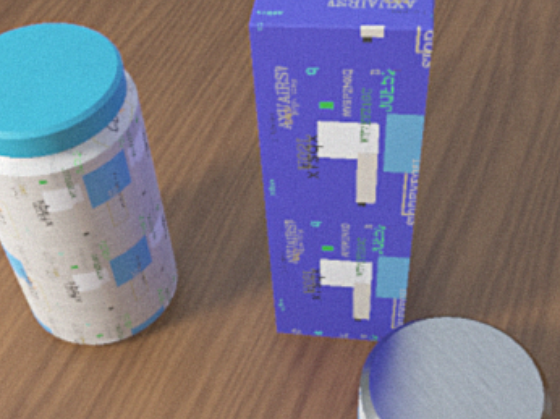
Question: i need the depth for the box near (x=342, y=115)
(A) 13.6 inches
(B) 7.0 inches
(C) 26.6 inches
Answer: (A)

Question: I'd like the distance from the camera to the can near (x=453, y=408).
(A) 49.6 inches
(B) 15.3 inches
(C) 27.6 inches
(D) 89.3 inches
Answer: (B)

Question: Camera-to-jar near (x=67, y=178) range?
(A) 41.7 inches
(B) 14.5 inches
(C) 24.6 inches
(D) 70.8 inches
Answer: (B)

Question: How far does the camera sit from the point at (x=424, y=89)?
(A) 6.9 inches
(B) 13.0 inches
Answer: (B)

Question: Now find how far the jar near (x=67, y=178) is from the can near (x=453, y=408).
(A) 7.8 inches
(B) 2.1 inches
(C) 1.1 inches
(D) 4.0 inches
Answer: (A)

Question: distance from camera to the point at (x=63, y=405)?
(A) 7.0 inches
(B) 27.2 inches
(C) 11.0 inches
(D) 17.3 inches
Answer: (D)

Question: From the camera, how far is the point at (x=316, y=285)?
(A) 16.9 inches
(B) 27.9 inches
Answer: (A)

